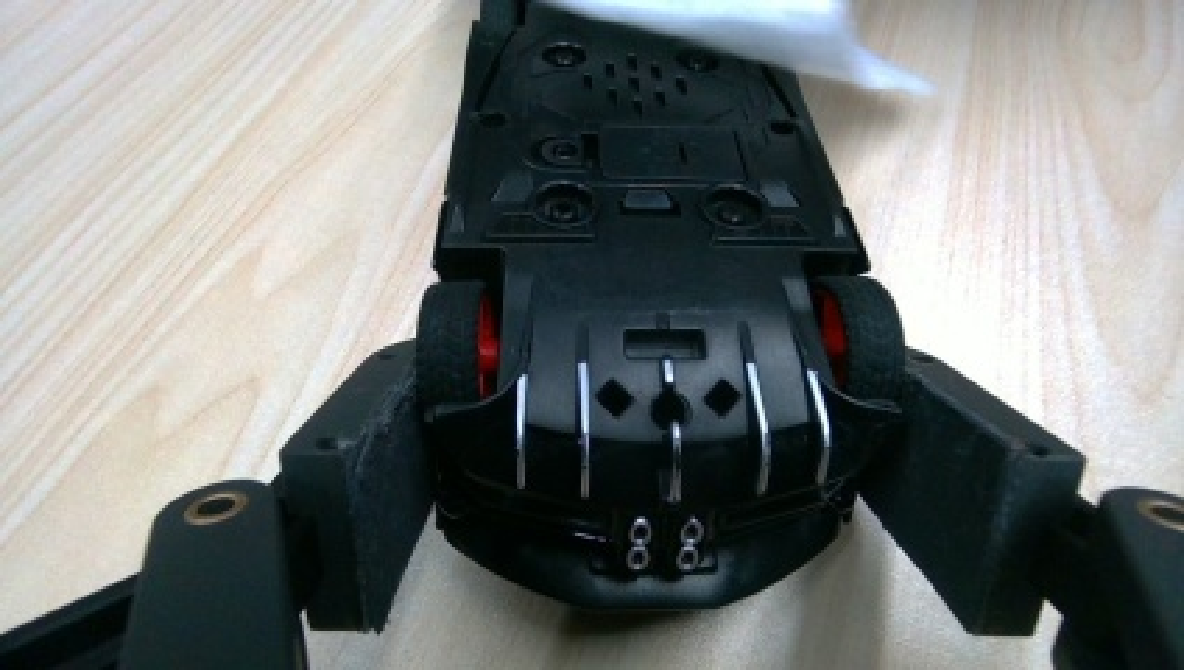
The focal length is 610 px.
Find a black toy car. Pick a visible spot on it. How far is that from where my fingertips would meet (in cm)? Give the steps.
Where the fingertips would meet: pixel (643, 375), depth ≈ 11.4 cm
Black toy car: pixel (660, 353), depth ≈ 7.3 cm
Ahead = object depth - fingertip depth = 7.3 - 11.4 = -4.1 cm
Right of the fingertips ≈ -0.1 cm
Down from the fingertips ≈ -0.5 cm
Distance = √(ahead² + right² + down²) = √((-4.1)² + (-0.1)² + (-0.5)²) = 4.1 cm
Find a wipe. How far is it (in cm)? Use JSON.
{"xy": [786, 34], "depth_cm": 10.6}
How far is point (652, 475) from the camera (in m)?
0.070
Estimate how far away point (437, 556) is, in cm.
10.9
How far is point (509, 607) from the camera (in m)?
0.105
